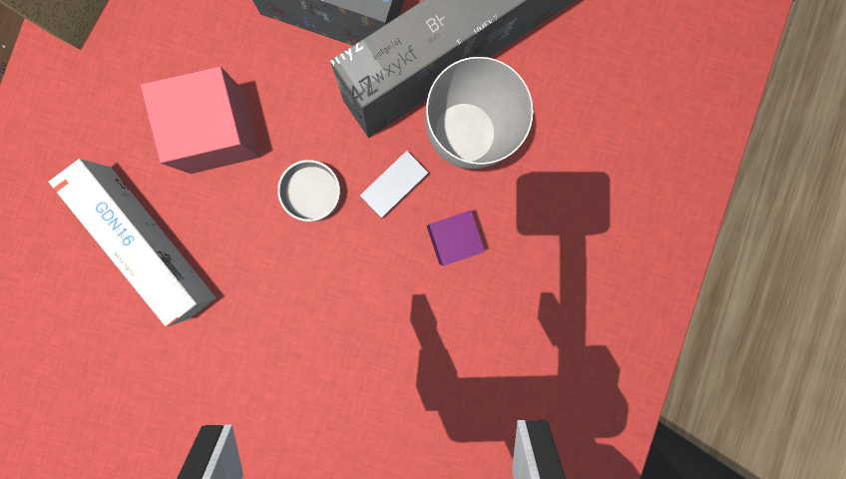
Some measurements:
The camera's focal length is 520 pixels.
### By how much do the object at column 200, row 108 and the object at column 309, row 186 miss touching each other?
About 0.025 m.

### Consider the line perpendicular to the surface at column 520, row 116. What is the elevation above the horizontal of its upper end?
About 5°.

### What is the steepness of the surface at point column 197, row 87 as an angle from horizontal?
About 0°.

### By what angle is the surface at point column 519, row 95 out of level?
About 87°.

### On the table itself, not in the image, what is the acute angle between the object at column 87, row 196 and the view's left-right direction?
About 52°.

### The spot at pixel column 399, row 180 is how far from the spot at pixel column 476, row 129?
About 0.071 m.

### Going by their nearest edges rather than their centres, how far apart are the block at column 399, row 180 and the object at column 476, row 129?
About 0.016 m.

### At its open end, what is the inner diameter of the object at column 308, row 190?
About 0.041 m.

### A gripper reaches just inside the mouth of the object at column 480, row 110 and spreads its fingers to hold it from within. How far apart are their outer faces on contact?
About 0.066 m.

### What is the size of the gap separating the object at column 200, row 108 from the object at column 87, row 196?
About 0.042 m.

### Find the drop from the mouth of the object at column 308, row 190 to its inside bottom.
About 0.016 m.

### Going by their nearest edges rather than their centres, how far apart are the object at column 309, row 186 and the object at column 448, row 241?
About 0.067 m.

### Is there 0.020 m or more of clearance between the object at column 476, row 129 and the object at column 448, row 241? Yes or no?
Yes.

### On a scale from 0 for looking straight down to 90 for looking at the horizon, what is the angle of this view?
About 4°.

